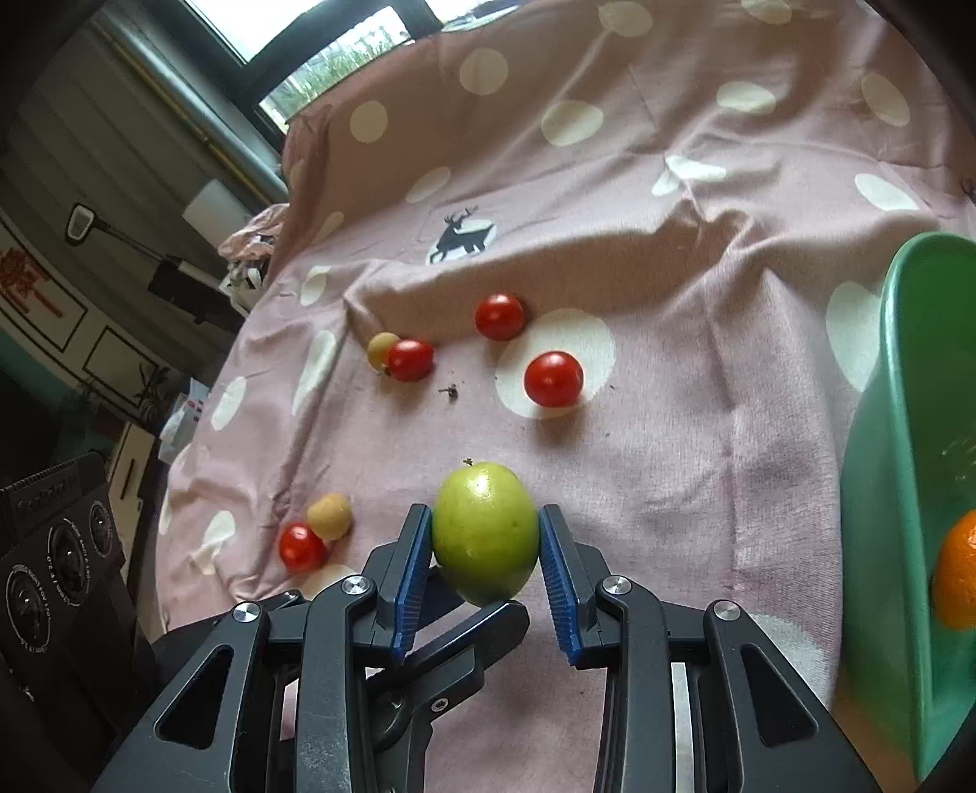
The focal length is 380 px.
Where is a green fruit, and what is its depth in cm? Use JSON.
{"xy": [486, 524], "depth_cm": 10.3}
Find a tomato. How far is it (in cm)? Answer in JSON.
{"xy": [554, 378], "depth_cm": 17.0}
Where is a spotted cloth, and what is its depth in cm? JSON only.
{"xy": [696, 188], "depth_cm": 16.6}
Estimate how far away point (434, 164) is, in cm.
41.4
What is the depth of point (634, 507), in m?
0.140
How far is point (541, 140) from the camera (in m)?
0.309
